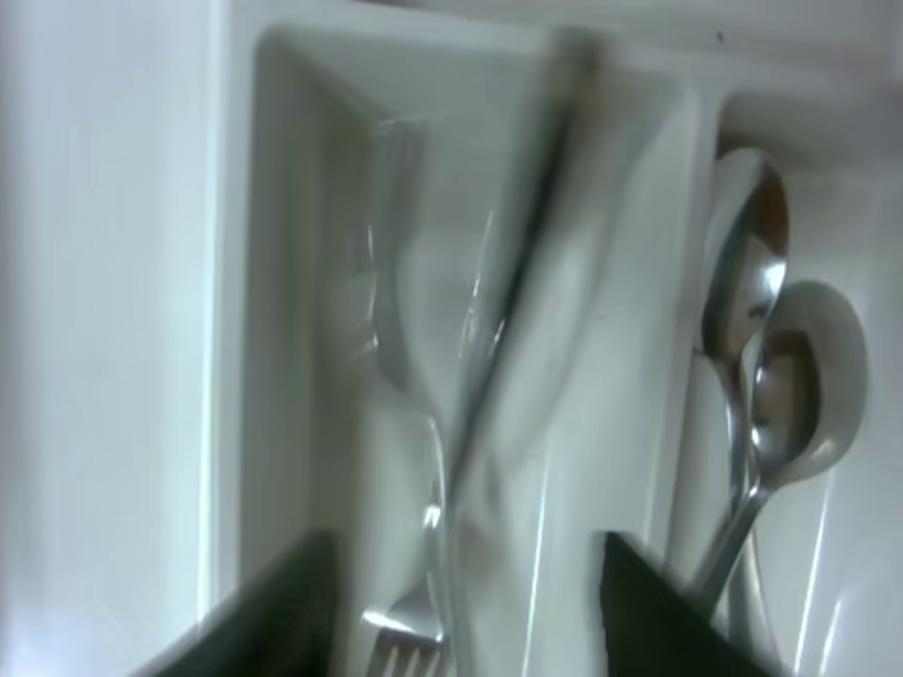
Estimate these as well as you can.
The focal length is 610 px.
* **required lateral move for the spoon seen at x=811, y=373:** Right
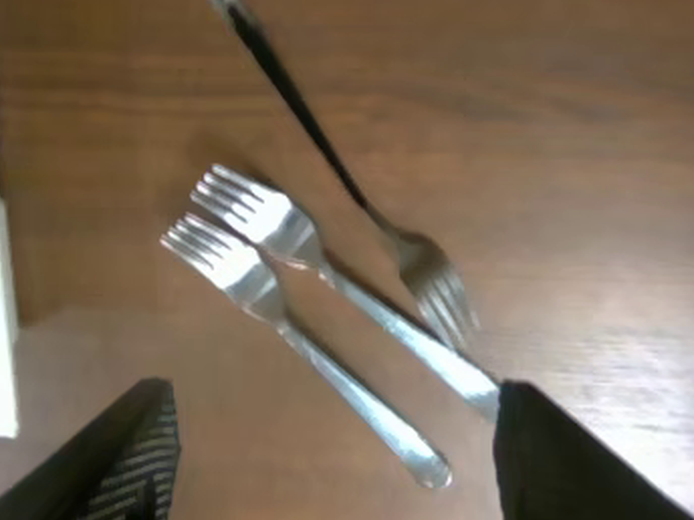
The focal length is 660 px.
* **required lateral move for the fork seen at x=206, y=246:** Left
